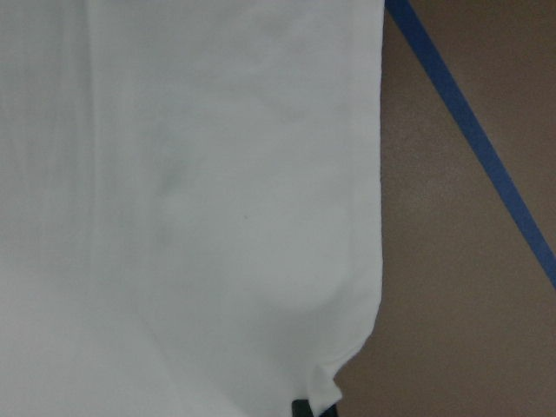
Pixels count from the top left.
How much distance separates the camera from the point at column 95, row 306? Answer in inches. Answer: 9 in
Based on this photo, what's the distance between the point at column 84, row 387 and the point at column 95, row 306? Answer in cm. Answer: 5 cm
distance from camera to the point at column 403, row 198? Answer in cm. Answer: 23 cm
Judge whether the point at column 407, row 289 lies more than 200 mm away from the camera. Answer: yes
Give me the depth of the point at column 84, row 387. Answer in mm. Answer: 228 mm
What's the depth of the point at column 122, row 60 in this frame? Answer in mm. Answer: 186 mm
